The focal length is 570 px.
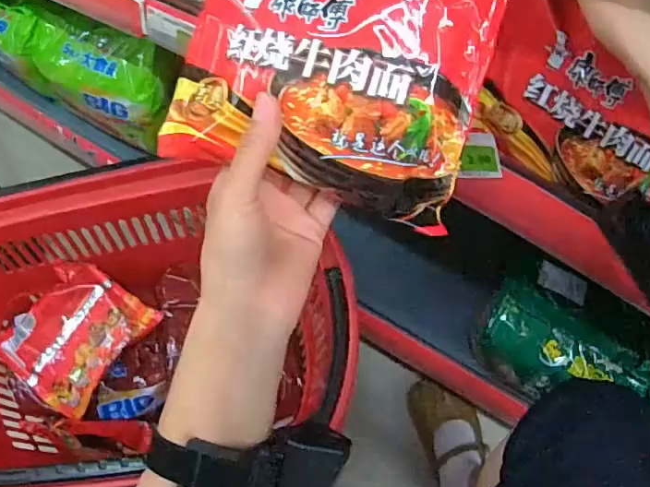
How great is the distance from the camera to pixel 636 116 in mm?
338

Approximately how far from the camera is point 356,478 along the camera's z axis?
74.4cm

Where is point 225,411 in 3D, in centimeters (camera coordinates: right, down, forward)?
(-5.0, 8.8, 28.5)

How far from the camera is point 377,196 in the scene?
1.016ft

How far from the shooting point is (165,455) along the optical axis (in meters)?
0.280

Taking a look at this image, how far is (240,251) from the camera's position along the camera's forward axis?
0.294 m

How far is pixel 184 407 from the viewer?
28.7 centimetres

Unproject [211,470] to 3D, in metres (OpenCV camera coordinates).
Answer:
(-0.057, 0.120, 0.278)

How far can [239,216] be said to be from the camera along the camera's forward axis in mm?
294

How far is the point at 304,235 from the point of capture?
0.342 metres

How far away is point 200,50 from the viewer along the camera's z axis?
0.323 metres
